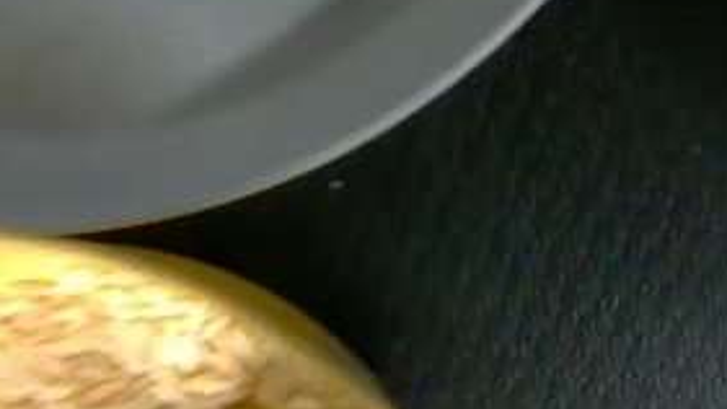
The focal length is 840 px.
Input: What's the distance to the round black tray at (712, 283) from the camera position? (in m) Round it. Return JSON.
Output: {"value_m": 0.13}
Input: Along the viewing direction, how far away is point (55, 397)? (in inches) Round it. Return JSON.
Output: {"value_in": 5}
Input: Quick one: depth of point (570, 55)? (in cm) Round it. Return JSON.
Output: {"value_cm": 12}
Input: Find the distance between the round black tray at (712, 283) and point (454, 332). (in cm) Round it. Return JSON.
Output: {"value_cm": 4}
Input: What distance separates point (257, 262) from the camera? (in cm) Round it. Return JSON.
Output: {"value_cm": 13}
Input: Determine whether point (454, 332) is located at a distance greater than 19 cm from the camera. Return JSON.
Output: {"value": false}
